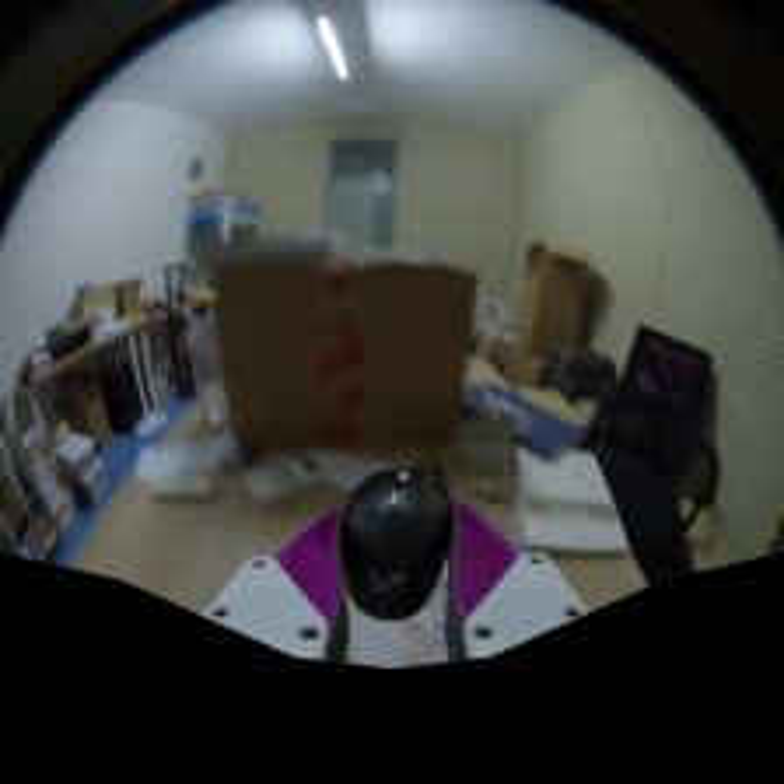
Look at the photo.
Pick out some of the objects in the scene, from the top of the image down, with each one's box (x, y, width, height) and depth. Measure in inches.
1. large cardboard box: [203, 242, 273, 206]; 18.0 in
2. tall cardboard box: [514, 242, 78, 115]; 70.2 in
3. large cardboard box: [490, 340, 52, 45]; 89.1 in
4. black bag: [542, 343, 74, 63]; 61.0 in
5. white book: [514, 448, 116, 105]; 15.4 in

